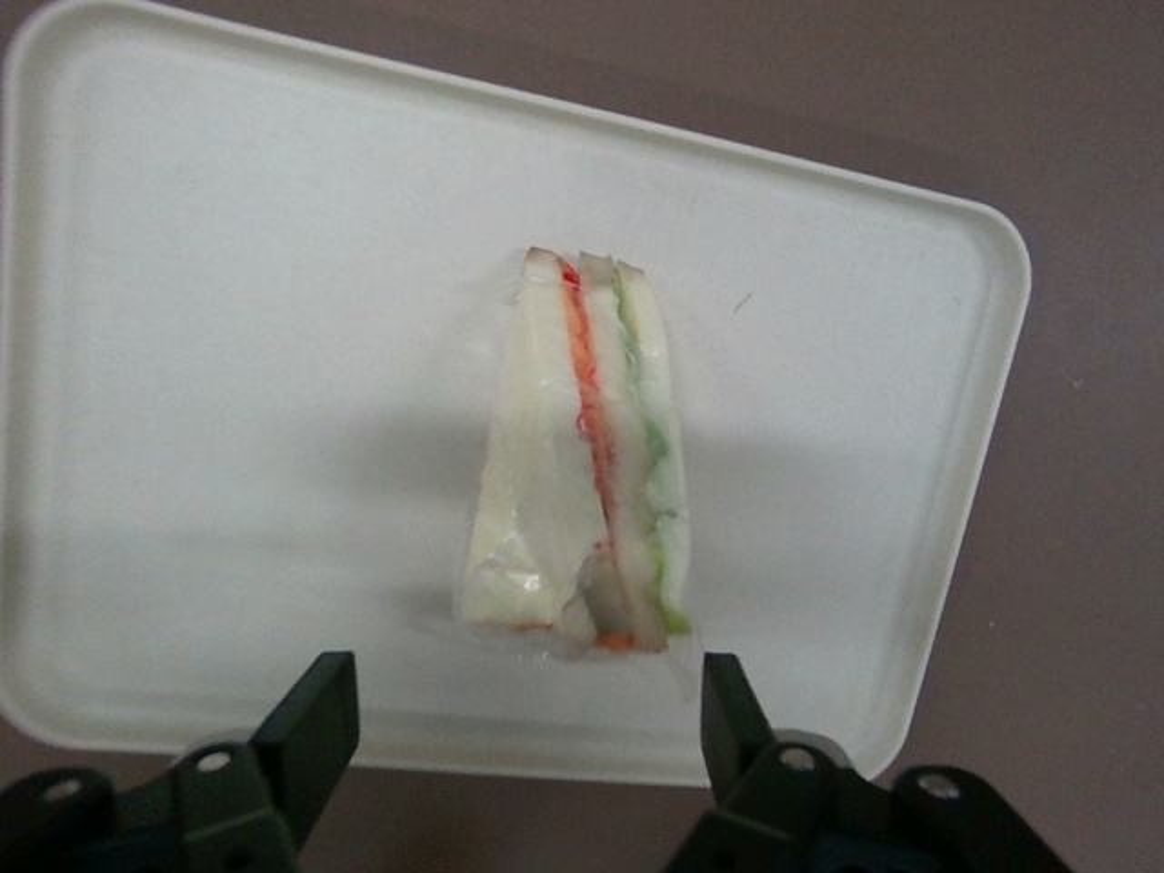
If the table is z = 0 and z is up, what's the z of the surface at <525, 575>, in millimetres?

58

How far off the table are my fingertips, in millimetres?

127

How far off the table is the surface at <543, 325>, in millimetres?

46

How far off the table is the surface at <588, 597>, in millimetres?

90

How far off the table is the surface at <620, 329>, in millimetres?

46

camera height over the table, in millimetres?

278

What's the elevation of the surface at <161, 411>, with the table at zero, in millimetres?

0

